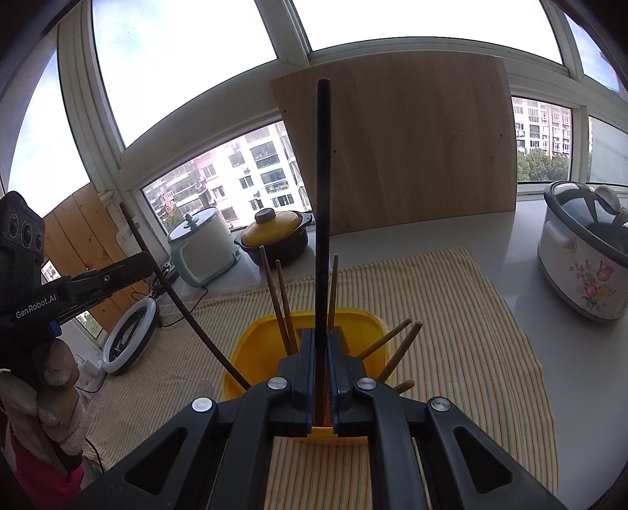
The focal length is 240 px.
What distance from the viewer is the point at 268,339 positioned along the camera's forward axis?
241 millimetres

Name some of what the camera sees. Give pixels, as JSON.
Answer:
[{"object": "ring light", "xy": [130, 339]}]

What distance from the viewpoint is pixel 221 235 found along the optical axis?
58.3 cm

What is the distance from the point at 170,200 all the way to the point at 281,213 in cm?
44.6

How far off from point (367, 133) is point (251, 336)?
44.5cm

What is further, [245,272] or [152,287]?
[152,287]

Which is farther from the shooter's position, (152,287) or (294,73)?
(152,287)

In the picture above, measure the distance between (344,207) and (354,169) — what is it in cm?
9.6

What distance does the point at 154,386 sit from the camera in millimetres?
359

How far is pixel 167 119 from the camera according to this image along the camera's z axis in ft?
1.52

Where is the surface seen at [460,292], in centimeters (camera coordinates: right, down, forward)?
(24.0, 3.6, 34.2)

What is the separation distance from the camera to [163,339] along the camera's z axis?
462mm

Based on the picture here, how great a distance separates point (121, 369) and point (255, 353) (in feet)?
1.45

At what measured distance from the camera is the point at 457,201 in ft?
1.60

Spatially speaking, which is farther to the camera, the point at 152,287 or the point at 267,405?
the point at 152,287

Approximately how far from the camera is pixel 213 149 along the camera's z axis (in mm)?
574

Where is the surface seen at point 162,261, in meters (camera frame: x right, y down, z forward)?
(-0.547, -0.030, 0.743)

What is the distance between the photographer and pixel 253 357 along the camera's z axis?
0.23 m
